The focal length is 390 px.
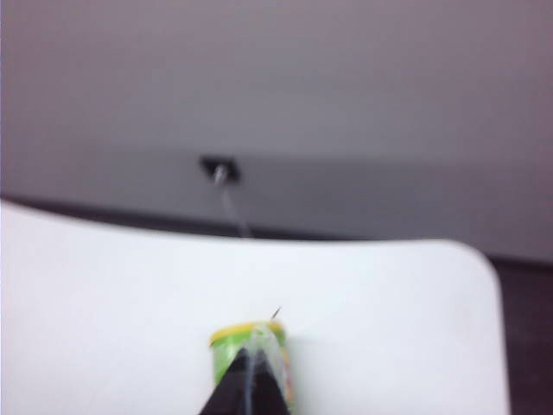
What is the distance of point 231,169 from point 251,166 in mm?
58

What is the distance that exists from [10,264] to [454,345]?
54.6cm

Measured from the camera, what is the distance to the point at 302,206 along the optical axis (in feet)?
3.216

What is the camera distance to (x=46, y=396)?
411mm

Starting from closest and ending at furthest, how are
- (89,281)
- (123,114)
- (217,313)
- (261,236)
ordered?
1. (217,313)
2. (89,281)
3. (123,114)
4. (261,236)

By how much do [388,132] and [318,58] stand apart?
19.5 centimetres

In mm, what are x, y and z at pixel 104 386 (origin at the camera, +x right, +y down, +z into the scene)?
(-183, 186, 406)

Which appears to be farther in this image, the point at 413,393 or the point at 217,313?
the point at 217,313

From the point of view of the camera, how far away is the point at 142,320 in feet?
1.448

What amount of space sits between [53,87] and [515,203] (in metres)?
0.973

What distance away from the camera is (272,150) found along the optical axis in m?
0.827

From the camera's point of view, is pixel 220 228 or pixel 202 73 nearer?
pixel 202 73

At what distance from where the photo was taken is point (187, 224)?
1.206 metres

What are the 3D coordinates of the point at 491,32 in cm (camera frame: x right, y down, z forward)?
(28.0, -23.2, 52.7)

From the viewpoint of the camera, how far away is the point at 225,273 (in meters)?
0.456

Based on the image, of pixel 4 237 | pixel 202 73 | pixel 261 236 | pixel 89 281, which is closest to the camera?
pixel 89 281

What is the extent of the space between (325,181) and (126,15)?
491 millimetres

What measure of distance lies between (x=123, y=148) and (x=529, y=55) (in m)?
0.825

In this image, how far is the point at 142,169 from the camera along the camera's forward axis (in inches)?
39.38

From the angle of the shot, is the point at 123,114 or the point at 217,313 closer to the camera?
the point at 217,313

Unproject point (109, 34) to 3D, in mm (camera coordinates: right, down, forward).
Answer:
(-290, -290, 666)

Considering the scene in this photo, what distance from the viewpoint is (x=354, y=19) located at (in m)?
0.554

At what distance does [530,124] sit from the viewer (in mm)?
634
